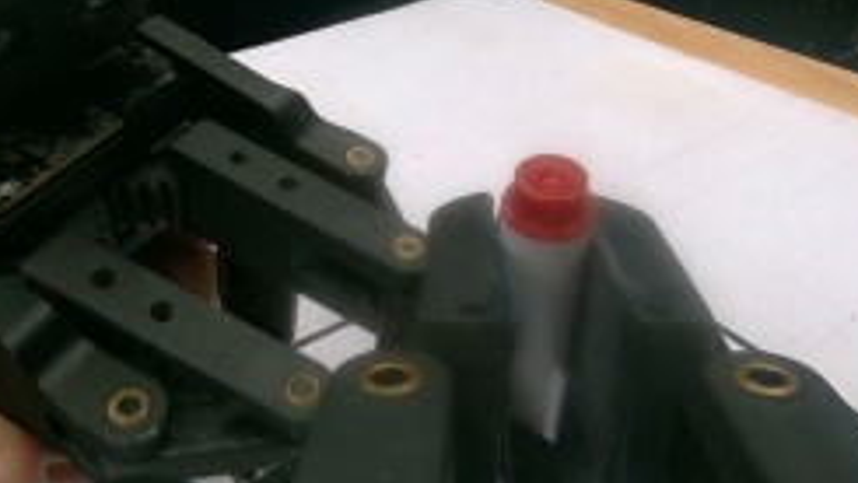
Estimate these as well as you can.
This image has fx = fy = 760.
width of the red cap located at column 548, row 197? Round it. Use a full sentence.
For the red cap located at column 548, row 197, the width is 1 centimeter.
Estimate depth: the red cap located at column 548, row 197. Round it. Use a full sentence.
From the viewpoint of this photo, the red cap located at column 548, row 197 is 9 centimeters away.
